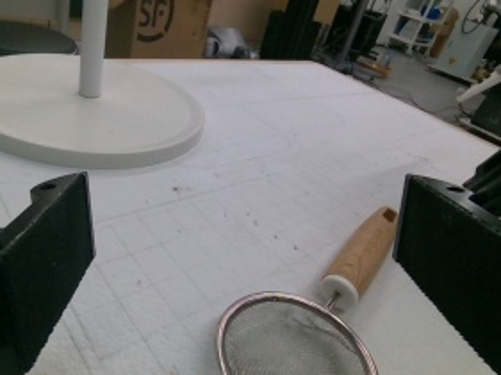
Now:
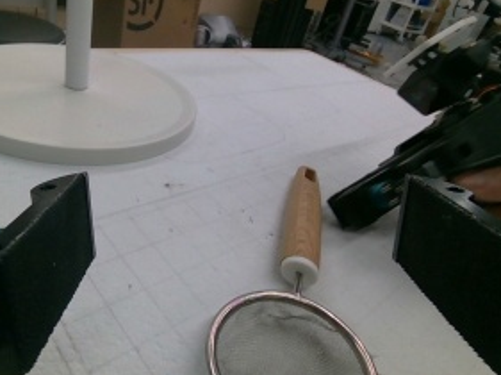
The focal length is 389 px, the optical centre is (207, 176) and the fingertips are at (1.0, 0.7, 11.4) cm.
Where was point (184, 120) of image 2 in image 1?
[192, 127]
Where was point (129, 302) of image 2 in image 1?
[138, 297]
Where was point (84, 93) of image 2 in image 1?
[97, 101]
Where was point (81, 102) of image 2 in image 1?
[94, 109]
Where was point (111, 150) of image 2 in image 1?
[123, 155]
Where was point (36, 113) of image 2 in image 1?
[52, 119]
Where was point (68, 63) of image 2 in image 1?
[82, 72]
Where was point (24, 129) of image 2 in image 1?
[40, 134]
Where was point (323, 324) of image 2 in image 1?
[327, 325]
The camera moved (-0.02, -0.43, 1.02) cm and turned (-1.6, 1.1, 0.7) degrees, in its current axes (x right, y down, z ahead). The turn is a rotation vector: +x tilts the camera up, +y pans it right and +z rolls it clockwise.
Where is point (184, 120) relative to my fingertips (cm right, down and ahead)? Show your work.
In image 1: (192, 127)
Lens distortion: small
Without the rotation = (192, 127) rotated by (1.6, -1.1, -0.7) degrees = (184, 116)
Parallax in y = 116 − 120 = -4 px, too small to triangulate
Estimated depth ≈ 32.4 cm
Right of the camera = (x − centre x) × depth / focal length = (184 − 207) × 32.4 / 389 = -1.9 cm
Down from the camera = (y − centre y) × depth / focal length = (120 − 176) × 32.4 / 389 = -4.7 cm
Offset = (right, down, depth) − fingertips = (-1.9, -4.7, 32.4) − (1.0, 0.7, 11.4) = (-2.9, -5.4, 21.0) cm
Between the fingers? no
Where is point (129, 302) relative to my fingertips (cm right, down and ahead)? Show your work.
In image 1: (138, 297)
Lens distortion: small
Without the rotation = (138, 297) rotated by (1.6, -1.1, -0.7) degrees = (132, 286)
Parallax in y = 286 − 302 = -16 px
Pixels from centre = 286 − 176 = 110 px
Depth = (focal length × move down − pixels from centre × move ahead) / parallax = (389 × (-0.43) − 110 × 1.02) / (-16) = (-167.27 − 112.2) / (-16) = -279.47 / (-16) = 17.5 cm
Right of the camera = (x − centre x) × depth / focal length = (129 − 207) × 17.5 / 389 = -3.5 cm
Down from the camera = (y − centre y) × depth / focal length = (302 − 176) × 17.5 / 389 = 5.7 cm
Offset = (right, down, depth) − fingertips = (-3.5, 5.7, 17.5) − (1.0, 0.7, 11.4) = (-4.5, 5.0, 6.1) cm
Between the fingers? no
